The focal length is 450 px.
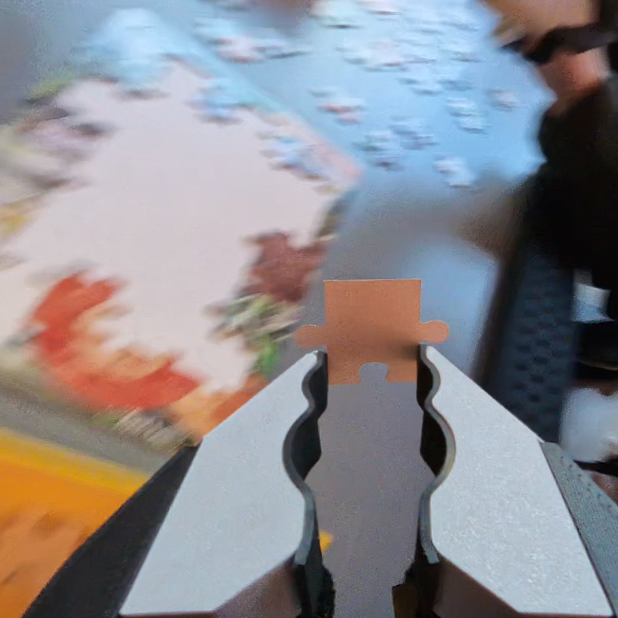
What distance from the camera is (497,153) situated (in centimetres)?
55.8

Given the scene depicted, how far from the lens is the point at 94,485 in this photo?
6.99 inches

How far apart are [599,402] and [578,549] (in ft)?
1.55

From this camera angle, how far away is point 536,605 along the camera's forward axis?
0.05 metres

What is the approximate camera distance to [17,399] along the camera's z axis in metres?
0.27

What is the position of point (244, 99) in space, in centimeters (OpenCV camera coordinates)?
(-4.6, -16.6, 43.4)

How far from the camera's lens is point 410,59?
1.839 feet

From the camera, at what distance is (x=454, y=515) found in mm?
69

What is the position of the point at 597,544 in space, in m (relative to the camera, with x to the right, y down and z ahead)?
(0.046, 0.038, 0.060)

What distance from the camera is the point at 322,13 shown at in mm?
530

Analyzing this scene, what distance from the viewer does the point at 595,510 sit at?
0.217ft

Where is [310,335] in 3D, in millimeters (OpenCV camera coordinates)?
(2, 10, 146)

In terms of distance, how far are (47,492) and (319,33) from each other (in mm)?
482

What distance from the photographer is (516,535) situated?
64 mm
